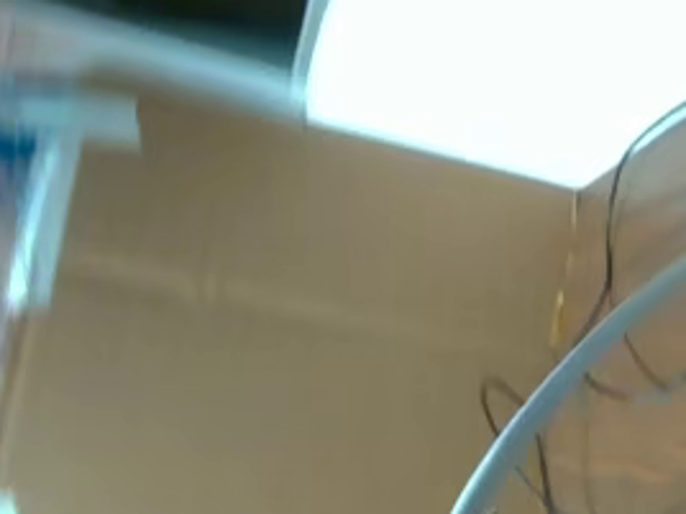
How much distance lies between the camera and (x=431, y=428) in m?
0.943

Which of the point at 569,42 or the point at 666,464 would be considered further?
the point at 569,42

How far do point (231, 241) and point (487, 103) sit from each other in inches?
12.58

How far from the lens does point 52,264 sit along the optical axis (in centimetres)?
91.8

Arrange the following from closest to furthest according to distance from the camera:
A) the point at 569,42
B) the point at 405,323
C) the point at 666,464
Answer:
the point at 666,464
the point at 569,42
the point at 405,323

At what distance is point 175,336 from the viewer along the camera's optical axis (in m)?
0.921

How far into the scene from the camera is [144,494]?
2.894ft

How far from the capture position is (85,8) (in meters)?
0.976

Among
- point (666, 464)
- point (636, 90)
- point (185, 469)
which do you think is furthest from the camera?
point (185, 469)

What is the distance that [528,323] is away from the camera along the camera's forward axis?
0.989 metres

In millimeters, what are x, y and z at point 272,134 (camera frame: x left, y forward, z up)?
(78, 983, 139)

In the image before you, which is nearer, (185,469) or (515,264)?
(185,469)

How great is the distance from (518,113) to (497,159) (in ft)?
0.424

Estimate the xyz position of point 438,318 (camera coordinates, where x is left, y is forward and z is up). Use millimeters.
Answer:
(-115, 971, -73)

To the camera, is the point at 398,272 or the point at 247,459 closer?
the point at 247,459

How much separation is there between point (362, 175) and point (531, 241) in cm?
22.2

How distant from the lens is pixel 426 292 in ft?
3.194

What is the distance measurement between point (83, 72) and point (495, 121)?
45.8 centimetres

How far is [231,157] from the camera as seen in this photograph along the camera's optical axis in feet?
3.184

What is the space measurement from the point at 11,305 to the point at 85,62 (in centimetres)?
28.1

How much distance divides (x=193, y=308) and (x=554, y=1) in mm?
495

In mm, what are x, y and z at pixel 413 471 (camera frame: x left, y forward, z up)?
(-82, 930, -246)

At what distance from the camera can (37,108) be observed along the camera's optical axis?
37.40 inches
